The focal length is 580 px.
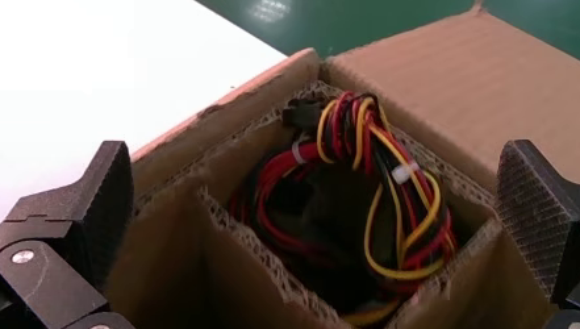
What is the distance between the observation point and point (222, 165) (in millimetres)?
248

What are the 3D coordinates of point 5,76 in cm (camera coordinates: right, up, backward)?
(-33.4, 10.3, -65.8)

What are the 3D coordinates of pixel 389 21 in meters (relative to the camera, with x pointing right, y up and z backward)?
(0.303, 0.435, -1.728)

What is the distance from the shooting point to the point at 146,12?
0.72 meters

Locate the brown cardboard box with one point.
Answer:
[556, 103]

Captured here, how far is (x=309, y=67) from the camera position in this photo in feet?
0.88

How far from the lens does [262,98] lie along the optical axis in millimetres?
255

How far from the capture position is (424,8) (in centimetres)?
175.4

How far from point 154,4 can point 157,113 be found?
0.20m

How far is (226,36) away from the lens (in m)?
0.69

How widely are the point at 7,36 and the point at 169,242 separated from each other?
1.903 ft

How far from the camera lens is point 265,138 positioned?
0.26 metres

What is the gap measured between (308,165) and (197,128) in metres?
0.05

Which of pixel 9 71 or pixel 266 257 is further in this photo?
pixel 9 71

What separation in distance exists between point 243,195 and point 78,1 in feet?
1.96

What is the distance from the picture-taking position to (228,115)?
246 millimetres

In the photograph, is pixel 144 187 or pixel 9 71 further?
pixel 9 71
